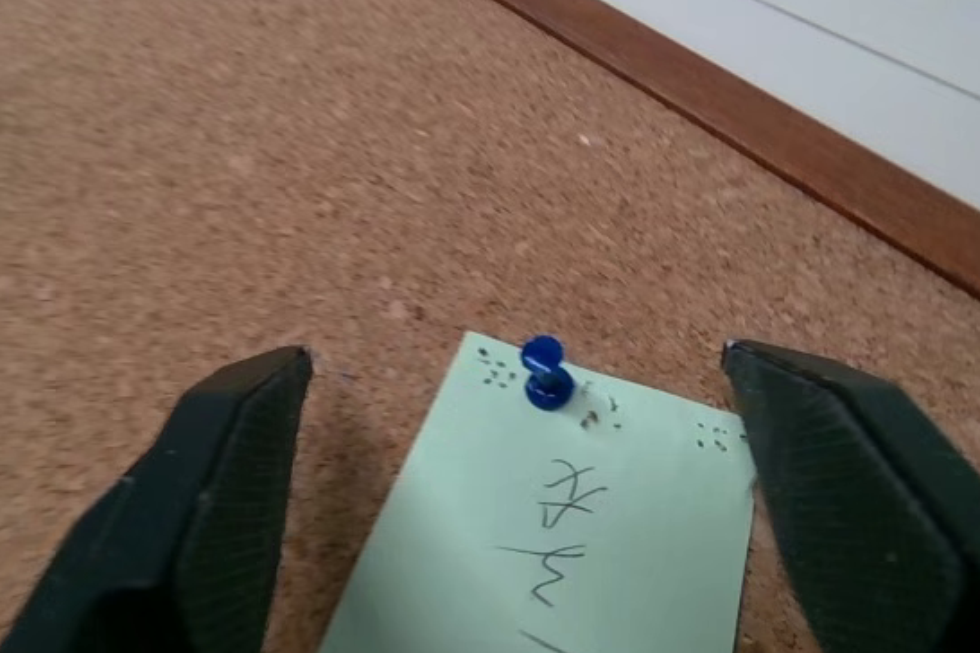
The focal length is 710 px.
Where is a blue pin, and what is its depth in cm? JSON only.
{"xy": [546, 374], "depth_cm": 11.2}
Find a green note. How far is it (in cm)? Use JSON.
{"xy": [557, 592], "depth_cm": 9.7}
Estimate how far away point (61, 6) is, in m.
0.192
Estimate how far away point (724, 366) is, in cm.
11.5
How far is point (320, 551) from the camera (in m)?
0.102
